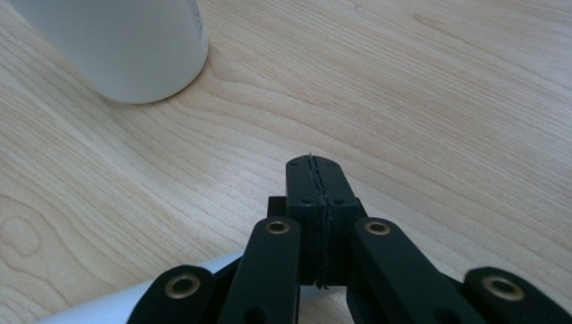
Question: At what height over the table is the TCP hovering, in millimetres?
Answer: 22 mm

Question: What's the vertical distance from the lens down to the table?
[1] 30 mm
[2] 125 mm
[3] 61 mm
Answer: 2

